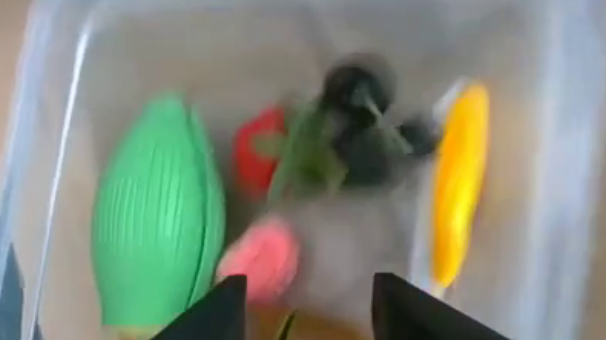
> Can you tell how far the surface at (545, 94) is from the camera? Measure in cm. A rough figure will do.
Roughly 17 centimetres.
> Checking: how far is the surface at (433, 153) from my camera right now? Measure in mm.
Close to 180 millimetres.
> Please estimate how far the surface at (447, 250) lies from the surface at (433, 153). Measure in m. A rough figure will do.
~0.04 metres
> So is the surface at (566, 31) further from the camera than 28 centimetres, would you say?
no
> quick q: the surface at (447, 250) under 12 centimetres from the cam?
no
